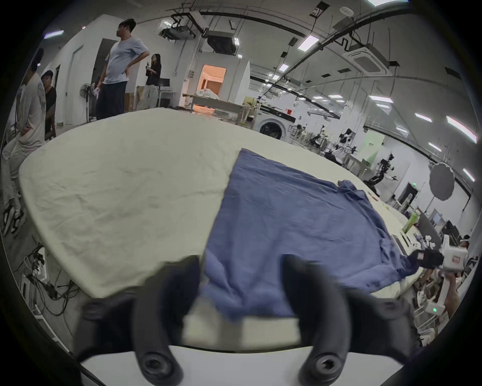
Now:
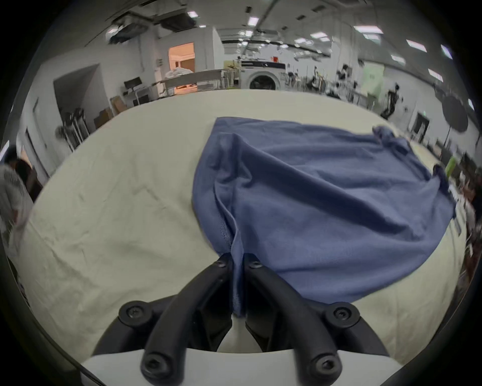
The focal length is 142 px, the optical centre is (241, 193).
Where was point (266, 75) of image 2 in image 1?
[277, 123]
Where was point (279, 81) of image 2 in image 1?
[286, 132]
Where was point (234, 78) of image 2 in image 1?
[248, 114]
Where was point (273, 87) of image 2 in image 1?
[279, 136]
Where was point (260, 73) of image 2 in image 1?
[273, 120]
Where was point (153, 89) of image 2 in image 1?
[176, 96]
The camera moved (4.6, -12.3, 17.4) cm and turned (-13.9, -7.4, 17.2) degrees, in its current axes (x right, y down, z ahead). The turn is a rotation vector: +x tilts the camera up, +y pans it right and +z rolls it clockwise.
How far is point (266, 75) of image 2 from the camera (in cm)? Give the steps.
In image 1: (277, 123)
Lens distortion: too large to triangulate
Depth by eye ~ 139.4 cm
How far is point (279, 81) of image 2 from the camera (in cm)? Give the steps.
In image 1: (286, 132)
Lens distortion: too large to triangulate
Depth by eye ~ 145.2 cm
